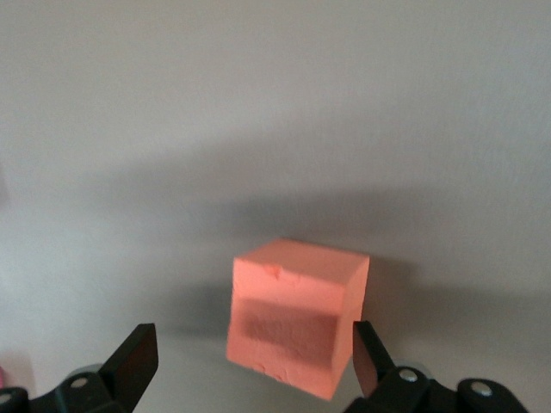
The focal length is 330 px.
(1) How far is the orange block at pixel (x=297, y=297) from my fingertips in cm?
Solution: 2.8
